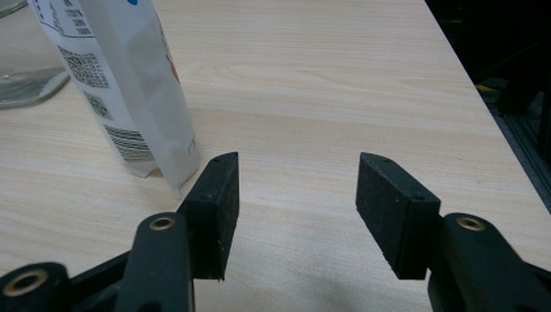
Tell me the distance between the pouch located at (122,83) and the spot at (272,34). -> approx. 24.8 cm
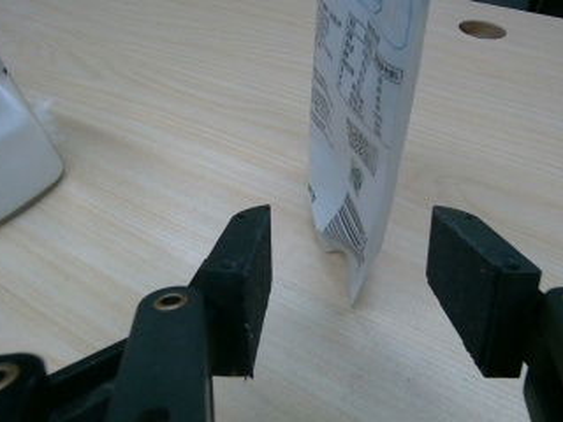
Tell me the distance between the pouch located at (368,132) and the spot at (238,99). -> approx. 19.6 cm
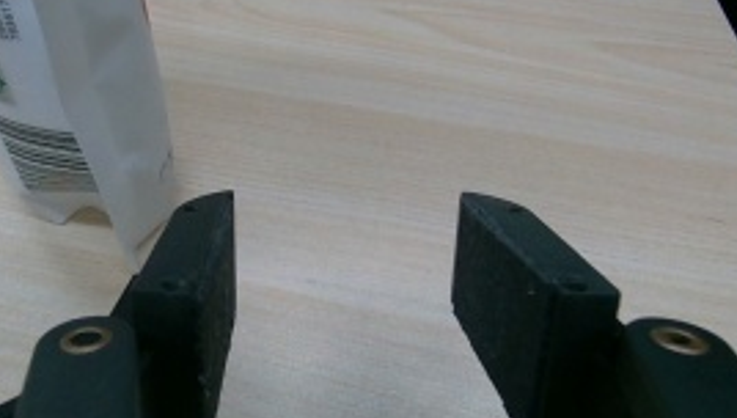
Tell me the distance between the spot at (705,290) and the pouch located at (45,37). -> approx. 17.1 cm
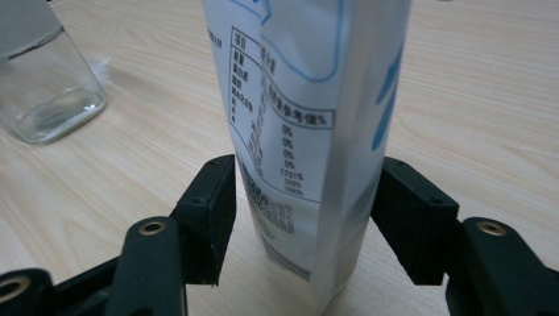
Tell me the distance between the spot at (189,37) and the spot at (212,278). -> approx. 32.1 cm
